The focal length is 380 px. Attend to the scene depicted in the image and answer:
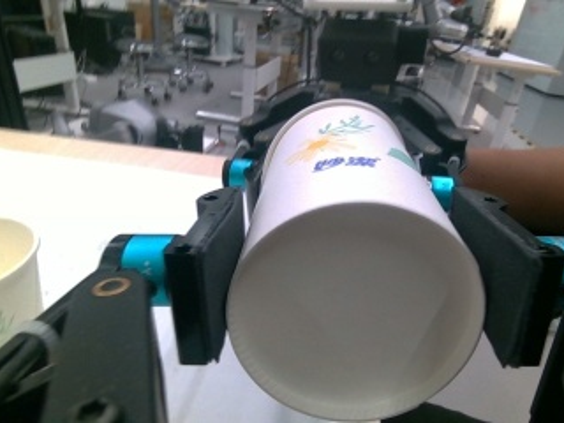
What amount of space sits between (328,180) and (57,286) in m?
0.284

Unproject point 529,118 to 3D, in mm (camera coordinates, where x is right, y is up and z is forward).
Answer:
(2524, 945, 3687)

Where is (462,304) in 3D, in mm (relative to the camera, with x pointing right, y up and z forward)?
(37, -19, 75)

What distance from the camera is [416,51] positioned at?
19.9 cm

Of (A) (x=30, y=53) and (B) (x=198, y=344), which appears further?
(A) (x=30, y=53)

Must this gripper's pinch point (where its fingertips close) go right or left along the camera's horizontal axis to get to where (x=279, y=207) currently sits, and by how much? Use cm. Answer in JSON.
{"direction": "left", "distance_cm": 1.9}

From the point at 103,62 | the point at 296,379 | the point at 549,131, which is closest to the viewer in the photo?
the point at 296,379

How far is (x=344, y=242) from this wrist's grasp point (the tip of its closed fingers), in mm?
41

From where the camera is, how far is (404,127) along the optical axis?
19.5 cm

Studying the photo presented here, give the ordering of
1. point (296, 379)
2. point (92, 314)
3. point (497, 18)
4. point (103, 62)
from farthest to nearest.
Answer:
point (497, 18), point (103, 62), point (296, 379), point (92, 314)

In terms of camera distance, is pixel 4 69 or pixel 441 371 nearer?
pixel 441 371

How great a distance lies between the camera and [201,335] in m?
0.079

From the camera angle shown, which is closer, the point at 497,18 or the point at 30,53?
the point at 30,53

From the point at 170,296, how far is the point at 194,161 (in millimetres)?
489

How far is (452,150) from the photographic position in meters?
0.185

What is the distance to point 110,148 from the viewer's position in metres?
0.562

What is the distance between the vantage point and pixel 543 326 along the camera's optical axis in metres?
0.069

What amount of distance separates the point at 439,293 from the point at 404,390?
2.5cm

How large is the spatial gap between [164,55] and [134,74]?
0.654 metres

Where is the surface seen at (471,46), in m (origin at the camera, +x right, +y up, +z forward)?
(1.435, 1.249, 2.773)

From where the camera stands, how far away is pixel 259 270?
0.077m

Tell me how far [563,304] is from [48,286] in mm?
322

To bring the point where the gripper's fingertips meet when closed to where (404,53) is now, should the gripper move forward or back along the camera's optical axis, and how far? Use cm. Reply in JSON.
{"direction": "forward", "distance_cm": 8.8}

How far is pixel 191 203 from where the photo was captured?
0.421 metres

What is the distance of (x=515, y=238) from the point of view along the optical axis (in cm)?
7.4

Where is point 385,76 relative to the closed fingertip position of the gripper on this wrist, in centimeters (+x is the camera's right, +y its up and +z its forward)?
(3.7, 8.0, 9.1)

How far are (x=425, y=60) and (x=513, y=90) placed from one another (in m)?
2.962
